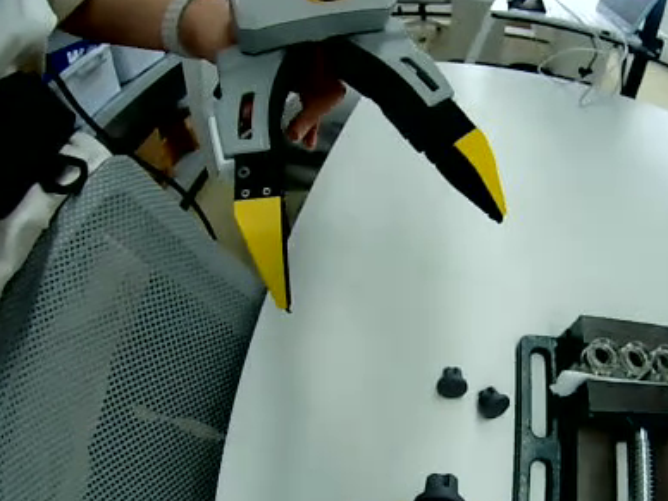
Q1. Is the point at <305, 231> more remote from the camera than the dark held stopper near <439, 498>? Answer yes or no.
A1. yes

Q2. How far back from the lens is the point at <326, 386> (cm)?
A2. about 22.3 cm

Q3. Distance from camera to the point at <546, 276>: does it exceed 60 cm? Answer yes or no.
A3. no

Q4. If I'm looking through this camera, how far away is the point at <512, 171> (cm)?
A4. about 33.0 cm

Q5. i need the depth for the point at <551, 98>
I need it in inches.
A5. about 17.3 in

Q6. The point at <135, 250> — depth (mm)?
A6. about 221 mm

